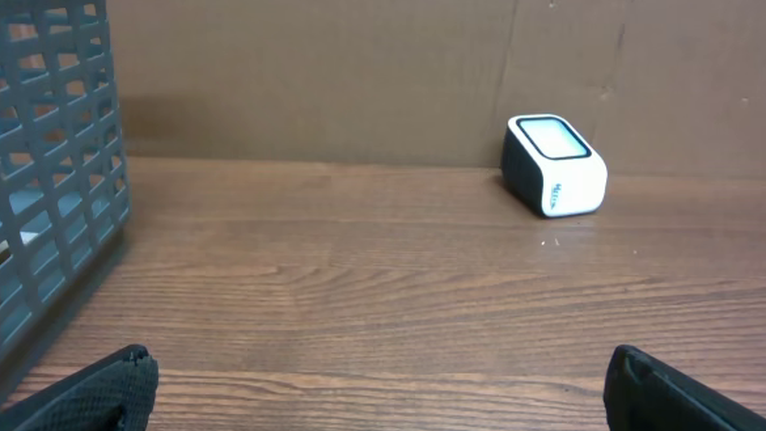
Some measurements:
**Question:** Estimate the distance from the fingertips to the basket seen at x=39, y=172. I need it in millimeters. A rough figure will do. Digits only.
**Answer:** 294

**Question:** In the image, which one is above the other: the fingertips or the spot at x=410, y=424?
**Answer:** the fingertips

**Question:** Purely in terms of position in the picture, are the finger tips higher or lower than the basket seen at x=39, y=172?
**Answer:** lower

